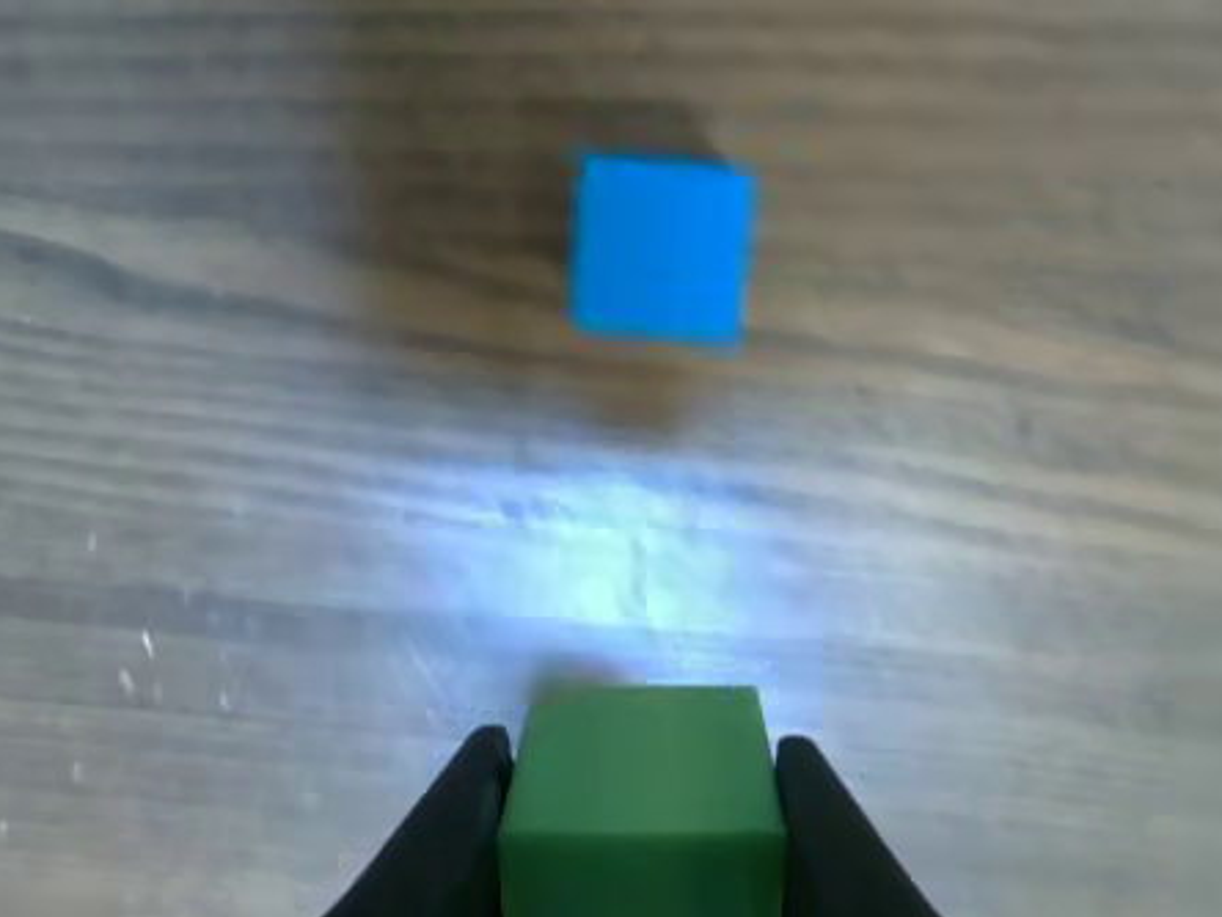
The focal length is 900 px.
(1) Versus the small blue cube seen at x=661, y=210, is the green cube seen at x=642, y=841 closer or farther in camera depth?
Solution: closer
(2) Is a finger opening of 1 centimeter wide enough for the small blue cube seen at x=661, y=210?
Solution: no
(3) Direction in the image for moving the small blue cube seen at x=661, y=210 to the green cube seen at x=642, y=841? Answer up or down.
Solution: down
